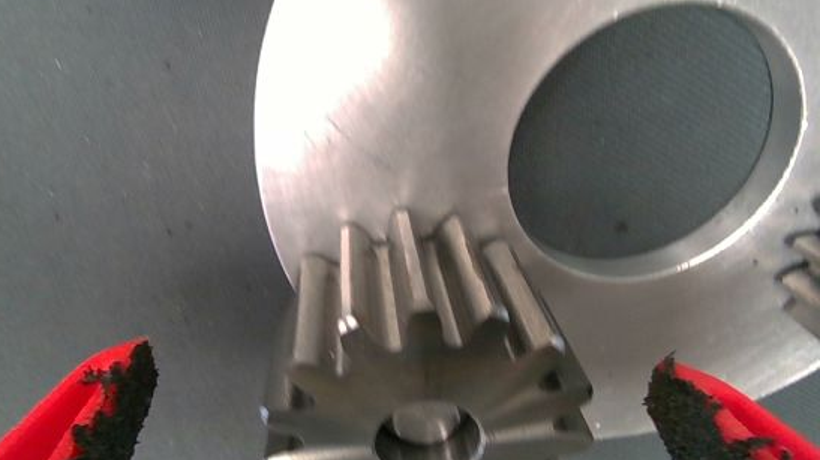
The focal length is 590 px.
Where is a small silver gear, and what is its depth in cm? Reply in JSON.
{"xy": [427, 390], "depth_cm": 8.3}
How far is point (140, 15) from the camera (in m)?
0.096
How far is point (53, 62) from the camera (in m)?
0.099
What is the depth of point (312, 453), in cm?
8.9
